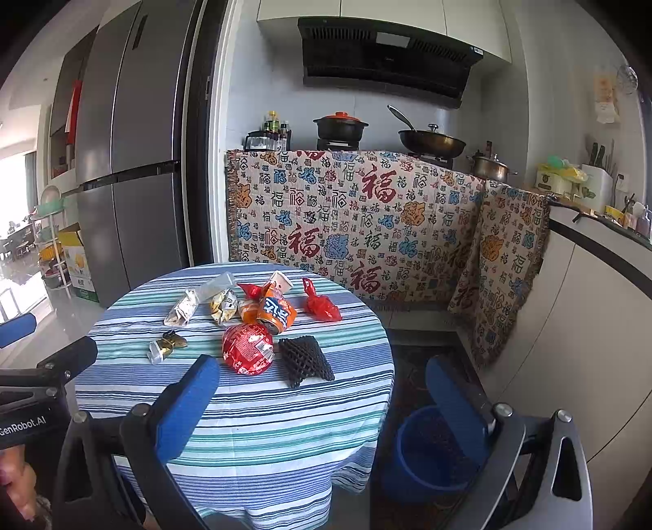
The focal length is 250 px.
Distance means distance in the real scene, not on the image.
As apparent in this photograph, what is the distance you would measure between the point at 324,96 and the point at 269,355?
1265 mm

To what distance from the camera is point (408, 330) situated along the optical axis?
1.029 meters

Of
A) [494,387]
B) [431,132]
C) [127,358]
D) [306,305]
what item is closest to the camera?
[127,358]

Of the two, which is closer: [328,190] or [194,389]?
[194,389]

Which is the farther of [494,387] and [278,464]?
[494,387]

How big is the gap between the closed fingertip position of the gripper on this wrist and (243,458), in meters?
0.226

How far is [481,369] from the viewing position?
0.751m

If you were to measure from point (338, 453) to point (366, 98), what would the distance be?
141.8 cm

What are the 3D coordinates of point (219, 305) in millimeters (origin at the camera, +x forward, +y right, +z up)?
(449, -195, -48)

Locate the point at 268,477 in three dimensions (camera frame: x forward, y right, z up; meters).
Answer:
(0.217, -0.061, -0.225)

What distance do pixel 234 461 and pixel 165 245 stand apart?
88.2 centimetres

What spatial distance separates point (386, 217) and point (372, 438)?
0.684 m

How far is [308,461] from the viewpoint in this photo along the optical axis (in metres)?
0.241

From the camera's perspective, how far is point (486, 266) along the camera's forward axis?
2.319 ft

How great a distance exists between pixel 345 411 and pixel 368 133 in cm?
127.0

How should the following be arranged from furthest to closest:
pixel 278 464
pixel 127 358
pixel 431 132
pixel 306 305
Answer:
pixel 431 132 → pixel 306 305 → pixel 127 358 → pixel 278 464

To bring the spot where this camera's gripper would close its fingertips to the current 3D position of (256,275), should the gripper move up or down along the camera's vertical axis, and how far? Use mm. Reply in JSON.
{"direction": "up", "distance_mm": 50}

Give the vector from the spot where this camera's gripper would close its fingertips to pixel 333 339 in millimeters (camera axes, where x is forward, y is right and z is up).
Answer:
(318, 20, -71)

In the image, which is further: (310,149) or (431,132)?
(310,149)

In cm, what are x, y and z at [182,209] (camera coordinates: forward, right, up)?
(77.7, -50.2, 25.6)

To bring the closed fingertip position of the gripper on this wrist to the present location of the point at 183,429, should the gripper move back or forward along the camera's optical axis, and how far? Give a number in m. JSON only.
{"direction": "back", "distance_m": 0.059}

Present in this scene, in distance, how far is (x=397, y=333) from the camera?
3.404 feet

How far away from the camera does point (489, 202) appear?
698mm

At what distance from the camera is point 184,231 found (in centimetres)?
81.6

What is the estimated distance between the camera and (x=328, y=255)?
0.877 m

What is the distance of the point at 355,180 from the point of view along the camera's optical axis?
0.748 meters

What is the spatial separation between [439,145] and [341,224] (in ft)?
1.752
